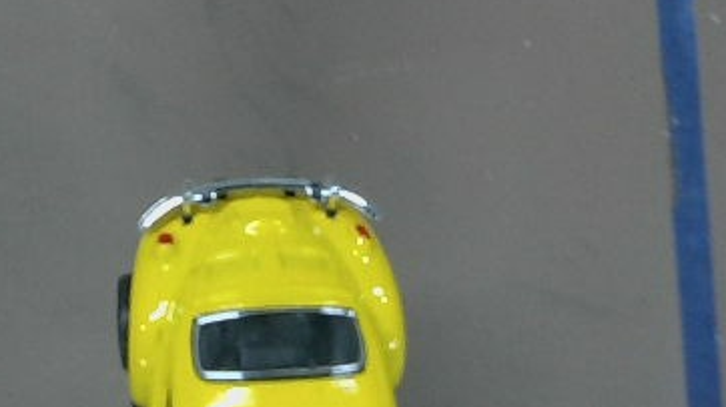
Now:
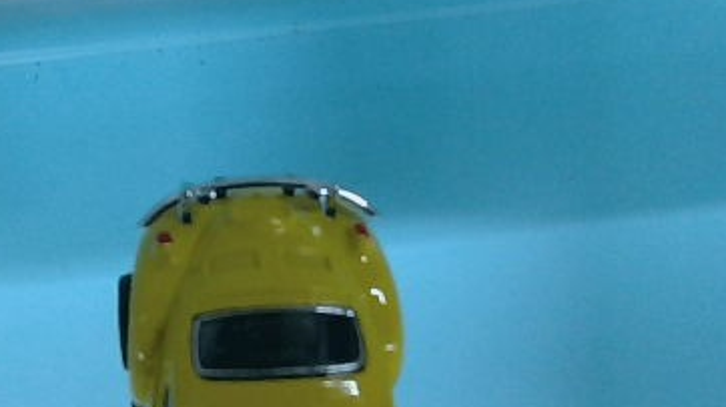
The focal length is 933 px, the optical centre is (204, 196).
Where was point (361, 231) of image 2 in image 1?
moved
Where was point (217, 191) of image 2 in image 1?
moved
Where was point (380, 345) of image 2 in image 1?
moved
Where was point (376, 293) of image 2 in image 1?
moved
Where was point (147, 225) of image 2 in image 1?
moved
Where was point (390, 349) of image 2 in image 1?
moved
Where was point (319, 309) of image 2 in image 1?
moved
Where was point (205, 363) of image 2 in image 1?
moved
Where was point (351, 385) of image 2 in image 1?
moved
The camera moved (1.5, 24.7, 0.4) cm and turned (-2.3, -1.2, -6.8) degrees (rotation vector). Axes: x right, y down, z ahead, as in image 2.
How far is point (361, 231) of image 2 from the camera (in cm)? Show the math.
In image 1: it moved, so can't triangulate
Estimated depth ≈ 15.9 cm
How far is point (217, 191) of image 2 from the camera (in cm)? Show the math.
In image 1: it moved, so can't triangulate
Estimated depth ≈ 16.4 cm
